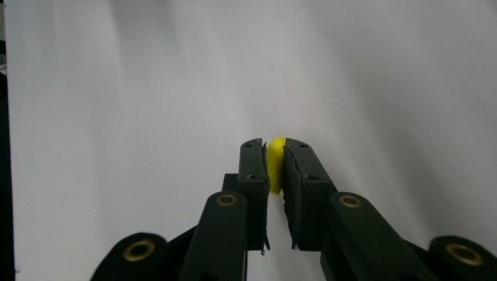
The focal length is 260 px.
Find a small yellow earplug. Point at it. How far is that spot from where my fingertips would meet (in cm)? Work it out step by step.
Where the fingertips would meet: at (268, 155), depth ≈ 11.2 cm
Small yellow earplug: at (274, 155), depth ≈ 10.0 cm
Ahead = object depth − fingertip depth = 10.0 − 11.2 = -1.2 cm
Right of the fingertips ≈ 0.2 cm
Down from the fingertips ≈ -0.1 cm
Distance = √(ahead² + right² + down²) = √((-1.2)² + 0.2² + (-0.1)²) = 1.2 cm
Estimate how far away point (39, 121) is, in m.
0.17
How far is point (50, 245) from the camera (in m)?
0.14
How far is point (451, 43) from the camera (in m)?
0.14
